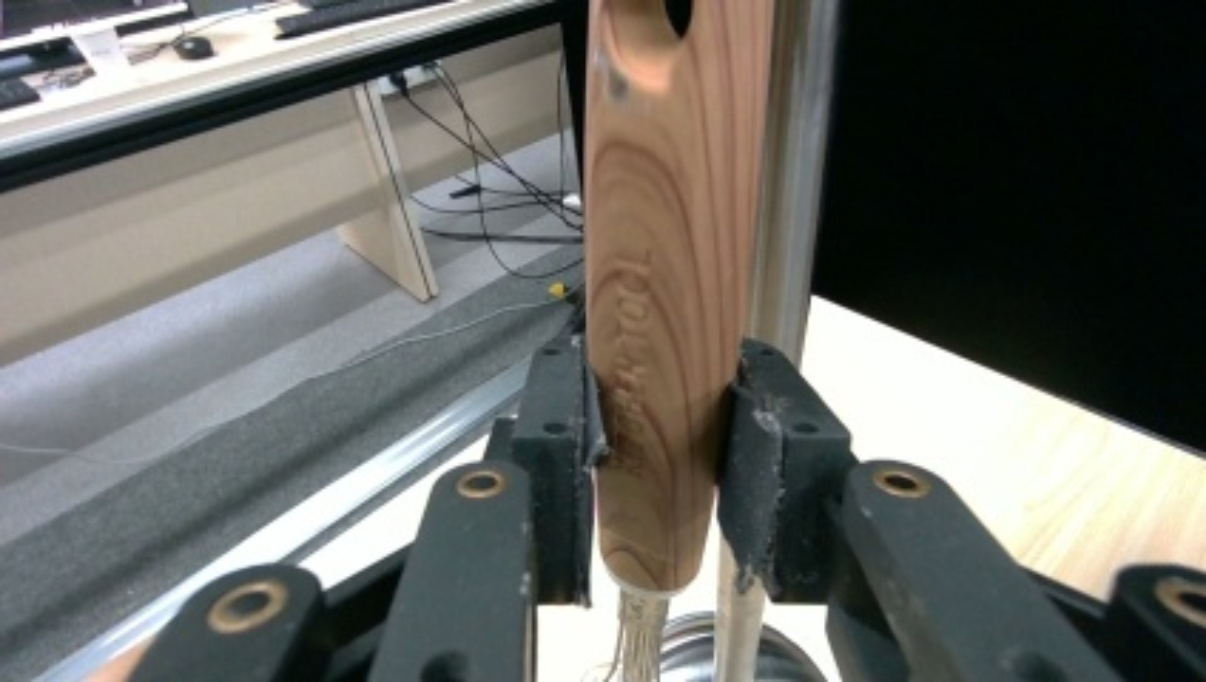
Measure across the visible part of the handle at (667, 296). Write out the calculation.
Real size ≈ 2.5 cm
Opposite edges: (588, 294), (750, 299)
Size in pixels = √((750 − 588)² + (299 − 294)²) = 162 px
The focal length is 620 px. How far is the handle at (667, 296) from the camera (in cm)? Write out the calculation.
Depth = focal length × real size ÷ size in pixels = 620 × 2.5 ÷ 162 = 9.6 cm
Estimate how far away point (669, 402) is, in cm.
9.5
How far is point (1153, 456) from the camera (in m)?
0.470
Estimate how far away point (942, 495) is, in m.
0.071
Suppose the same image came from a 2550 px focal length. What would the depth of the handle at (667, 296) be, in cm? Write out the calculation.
Depth = focal length × real size ÷ size in pixels = 2550 × 2.5 ÷ 162 = 39.4 cm
